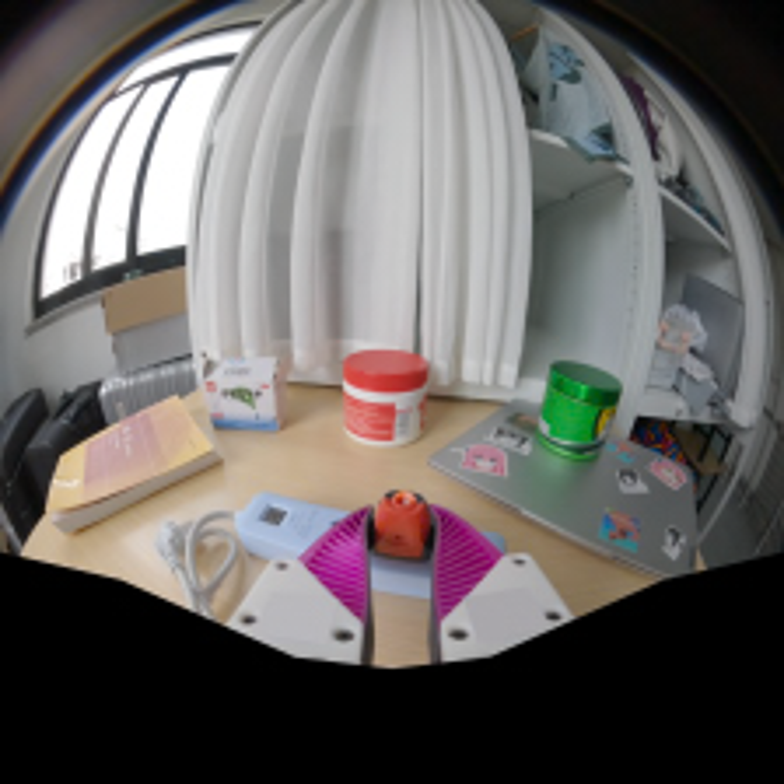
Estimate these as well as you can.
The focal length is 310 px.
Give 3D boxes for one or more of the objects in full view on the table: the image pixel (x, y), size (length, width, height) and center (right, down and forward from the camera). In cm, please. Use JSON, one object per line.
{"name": "white power cable", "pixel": [176, 544], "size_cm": [9.0, 7.1, 3.3], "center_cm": [-12.6, 11.9, 16.1]}

